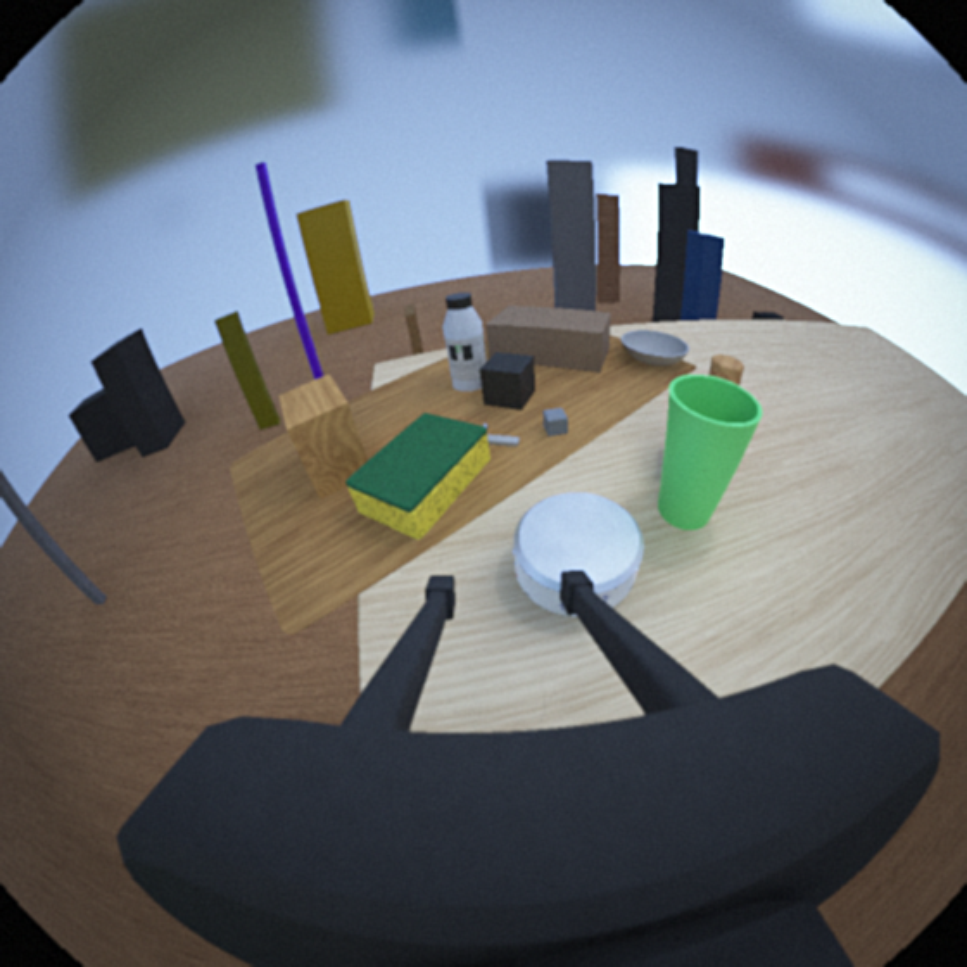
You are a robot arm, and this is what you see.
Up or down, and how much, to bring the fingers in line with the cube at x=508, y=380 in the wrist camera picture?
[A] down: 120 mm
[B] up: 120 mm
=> [B]
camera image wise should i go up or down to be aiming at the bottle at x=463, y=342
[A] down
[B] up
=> [B]
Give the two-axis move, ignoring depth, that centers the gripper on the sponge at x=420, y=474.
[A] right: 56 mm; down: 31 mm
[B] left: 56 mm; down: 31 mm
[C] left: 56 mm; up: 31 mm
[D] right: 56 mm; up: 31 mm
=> [C]
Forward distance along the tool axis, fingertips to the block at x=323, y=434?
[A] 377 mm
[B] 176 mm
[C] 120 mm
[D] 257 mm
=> [B]
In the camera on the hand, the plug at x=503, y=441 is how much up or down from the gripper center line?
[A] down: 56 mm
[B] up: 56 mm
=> [B]
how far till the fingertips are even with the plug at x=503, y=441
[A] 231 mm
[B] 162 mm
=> [A]
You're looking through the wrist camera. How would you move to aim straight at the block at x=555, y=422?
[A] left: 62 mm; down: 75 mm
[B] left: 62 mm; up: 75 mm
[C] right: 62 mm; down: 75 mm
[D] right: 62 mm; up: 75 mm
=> [D]
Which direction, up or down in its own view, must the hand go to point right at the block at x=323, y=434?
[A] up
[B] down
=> [A]
